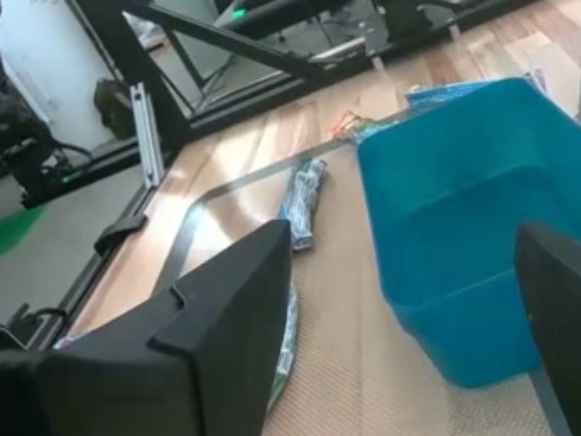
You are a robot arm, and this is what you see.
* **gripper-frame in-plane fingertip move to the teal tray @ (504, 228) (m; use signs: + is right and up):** [+0.088, -0.120]
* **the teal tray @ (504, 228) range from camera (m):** 0.356
